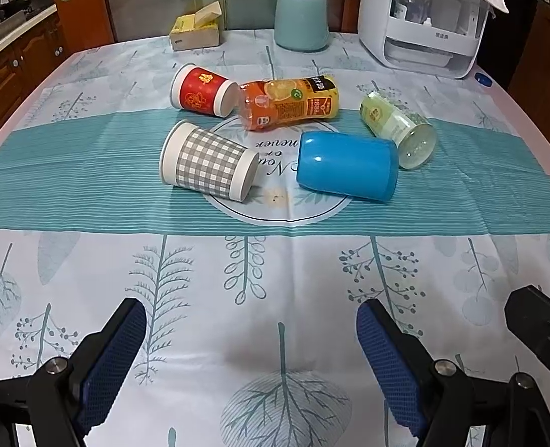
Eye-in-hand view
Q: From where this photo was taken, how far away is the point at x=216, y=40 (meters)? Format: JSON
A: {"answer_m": 0.562}
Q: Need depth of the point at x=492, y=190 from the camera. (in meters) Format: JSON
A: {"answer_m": 0.362}
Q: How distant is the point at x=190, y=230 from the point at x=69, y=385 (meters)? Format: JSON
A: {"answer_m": 0.244}
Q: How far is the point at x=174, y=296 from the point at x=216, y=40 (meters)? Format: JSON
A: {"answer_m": 0.543}
